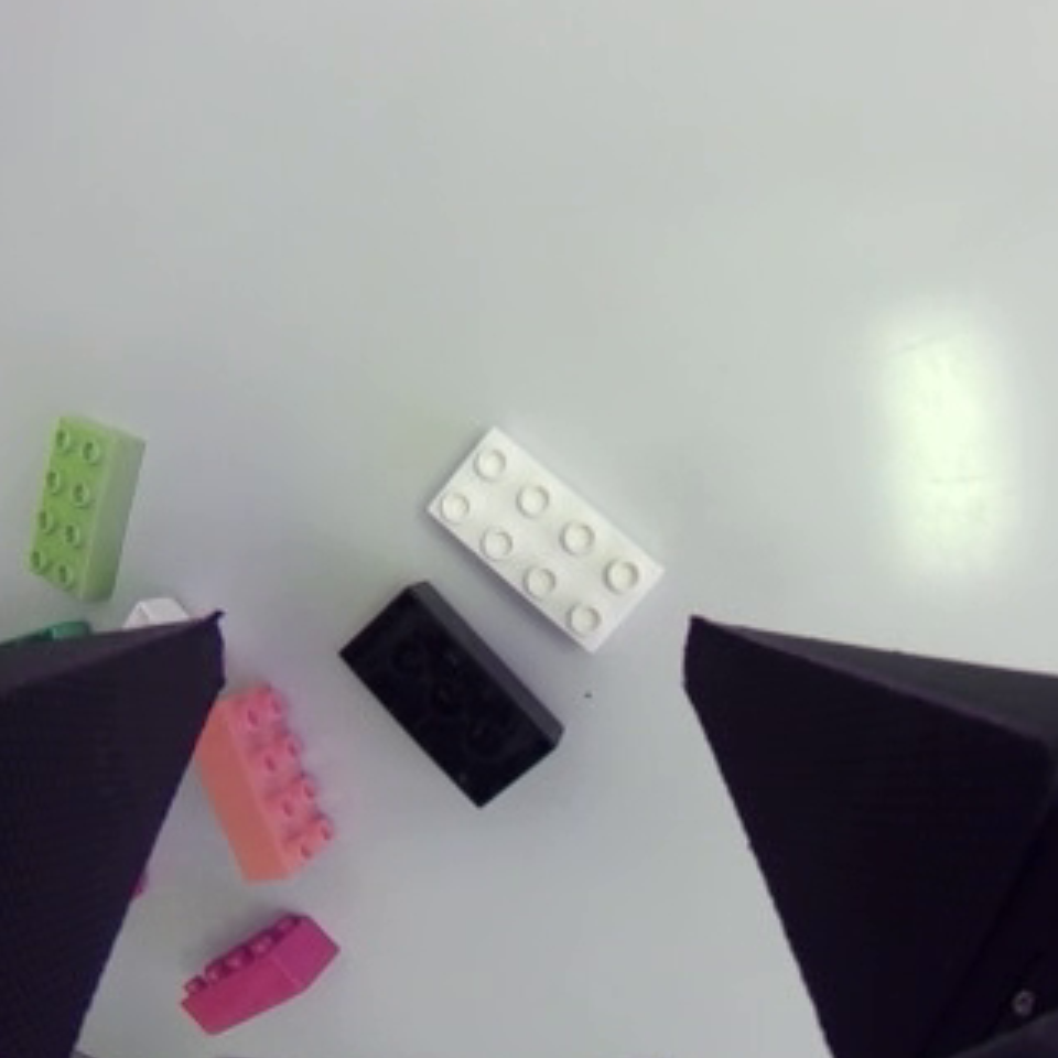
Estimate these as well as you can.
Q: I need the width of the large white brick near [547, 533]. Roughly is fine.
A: 3 cm.
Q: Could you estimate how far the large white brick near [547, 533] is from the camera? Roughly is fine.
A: 21 cm.
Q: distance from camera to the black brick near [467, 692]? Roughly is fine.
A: 21 cm.
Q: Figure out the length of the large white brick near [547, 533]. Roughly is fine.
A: 6 cm.
